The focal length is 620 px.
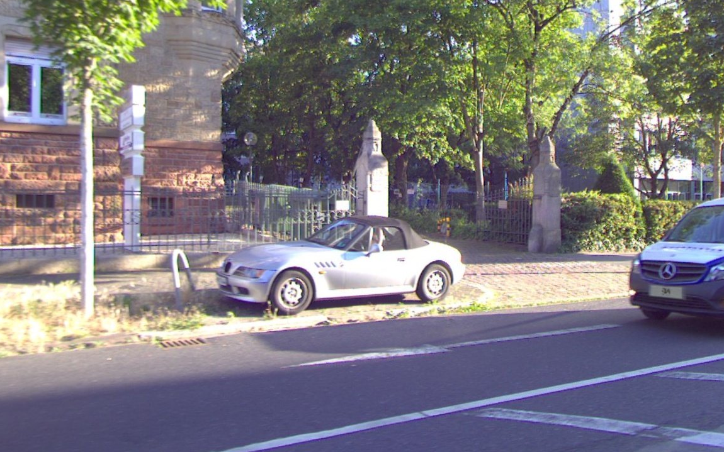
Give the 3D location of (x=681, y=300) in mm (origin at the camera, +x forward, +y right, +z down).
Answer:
(8156, 4233, 940)

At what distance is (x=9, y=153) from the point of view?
14438 mm

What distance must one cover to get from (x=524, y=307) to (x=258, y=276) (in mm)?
4039

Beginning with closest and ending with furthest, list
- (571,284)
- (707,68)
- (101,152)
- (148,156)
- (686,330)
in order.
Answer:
(686,330) < (571,284) < (707,68) < (101,152) < (148,156)

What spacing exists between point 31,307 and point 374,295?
4.62 meters

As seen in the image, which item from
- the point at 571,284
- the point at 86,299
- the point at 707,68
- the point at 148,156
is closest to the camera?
the point at 86,299

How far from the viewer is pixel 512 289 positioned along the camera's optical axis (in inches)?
433

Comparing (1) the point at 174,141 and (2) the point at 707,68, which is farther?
(1) the point at 174,141

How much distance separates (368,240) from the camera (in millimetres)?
9082

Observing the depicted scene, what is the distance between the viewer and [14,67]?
19996 mm

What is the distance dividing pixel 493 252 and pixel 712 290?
332 inches

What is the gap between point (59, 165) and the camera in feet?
49.1

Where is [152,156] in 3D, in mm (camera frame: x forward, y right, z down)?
(17964, -6033, -1936)

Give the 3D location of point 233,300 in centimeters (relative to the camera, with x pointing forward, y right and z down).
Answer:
(886, -182, 100)

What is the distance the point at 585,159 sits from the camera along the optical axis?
44.0 m

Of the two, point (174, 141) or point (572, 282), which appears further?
point (174, 141)

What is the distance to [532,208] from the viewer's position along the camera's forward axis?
17.9m

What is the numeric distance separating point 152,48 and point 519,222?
12.0 meters

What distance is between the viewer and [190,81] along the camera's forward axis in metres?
18.4

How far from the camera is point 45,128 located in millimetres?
14809

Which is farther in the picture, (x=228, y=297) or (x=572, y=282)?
(x=572, y=282)

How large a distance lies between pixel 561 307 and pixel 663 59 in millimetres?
8971

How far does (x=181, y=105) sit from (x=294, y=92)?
36.6 ft
